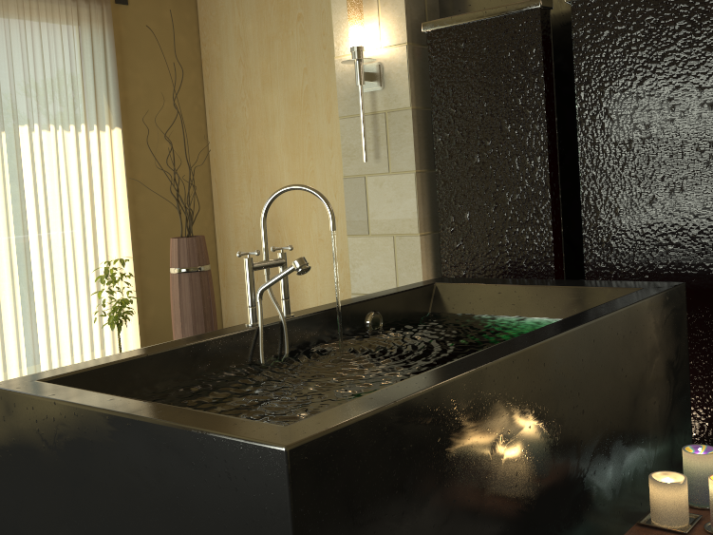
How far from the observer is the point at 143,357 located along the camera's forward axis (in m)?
2.42

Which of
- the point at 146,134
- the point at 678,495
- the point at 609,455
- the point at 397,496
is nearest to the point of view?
the point at 397,496

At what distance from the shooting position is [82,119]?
4.72 m

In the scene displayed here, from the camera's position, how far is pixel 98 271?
4798mm

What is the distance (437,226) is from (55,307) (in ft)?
7.01

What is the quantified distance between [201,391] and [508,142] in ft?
6.58

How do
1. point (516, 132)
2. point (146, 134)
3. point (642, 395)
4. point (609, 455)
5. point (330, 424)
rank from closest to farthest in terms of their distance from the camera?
point (330, 424) < point (609, 455) < point (642, 395) < point (516, 132) < point (146, 134)

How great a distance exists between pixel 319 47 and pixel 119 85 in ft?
4.02

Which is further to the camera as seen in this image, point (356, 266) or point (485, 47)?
point (356, 266)

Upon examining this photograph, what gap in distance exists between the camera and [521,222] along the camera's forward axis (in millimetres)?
3810

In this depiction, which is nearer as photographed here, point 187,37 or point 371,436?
point 371,436

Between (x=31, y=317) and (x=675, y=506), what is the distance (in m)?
3.42

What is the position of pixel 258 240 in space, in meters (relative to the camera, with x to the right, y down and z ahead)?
(-0.62, -0.17, 5.31)

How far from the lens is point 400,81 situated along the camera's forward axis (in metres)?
4.10

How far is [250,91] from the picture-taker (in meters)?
5.20

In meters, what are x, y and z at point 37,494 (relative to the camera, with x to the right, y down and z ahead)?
(-0.77, 0.55, 2.04)

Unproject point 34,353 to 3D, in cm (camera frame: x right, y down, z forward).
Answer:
(-174, 46, 450)

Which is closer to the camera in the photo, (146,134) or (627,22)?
(627,22)

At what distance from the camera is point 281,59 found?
5.00m

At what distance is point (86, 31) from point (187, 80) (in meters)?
0.79

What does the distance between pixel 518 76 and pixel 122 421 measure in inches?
102

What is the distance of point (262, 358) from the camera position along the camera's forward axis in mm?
2748

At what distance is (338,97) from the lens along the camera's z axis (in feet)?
14.3
